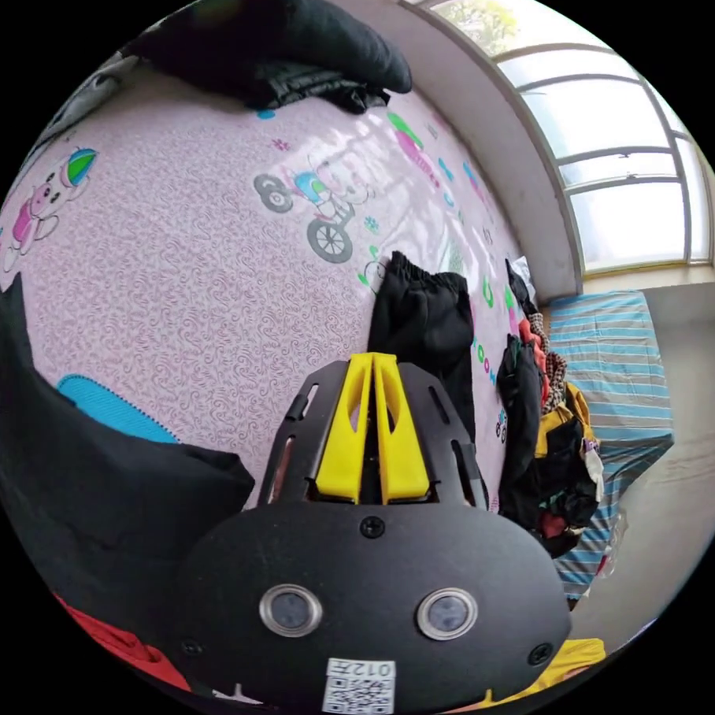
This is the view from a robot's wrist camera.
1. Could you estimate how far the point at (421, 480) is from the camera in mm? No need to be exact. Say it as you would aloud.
sixty-two millimetres
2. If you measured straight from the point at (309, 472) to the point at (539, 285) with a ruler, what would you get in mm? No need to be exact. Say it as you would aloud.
two thousand four hundred ten millimetres
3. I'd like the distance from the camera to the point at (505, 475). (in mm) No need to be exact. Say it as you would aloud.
six hundred twelve millimetres
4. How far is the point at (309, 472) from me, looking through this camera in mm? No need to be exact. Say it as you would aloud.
sixty-five millimetres
